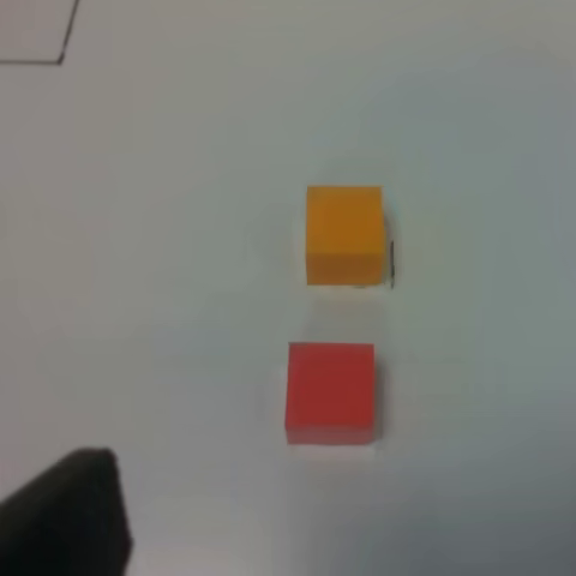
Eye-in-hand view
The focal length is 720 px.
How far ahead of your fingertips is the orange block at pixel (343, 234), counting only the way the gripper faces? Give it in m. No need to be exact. 0.25
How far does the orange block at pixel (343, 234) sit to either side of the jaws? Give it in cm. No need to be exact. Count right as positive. -2
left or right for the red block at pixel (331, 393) left
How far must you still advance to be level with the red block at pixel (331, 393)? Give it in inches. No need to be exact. 7
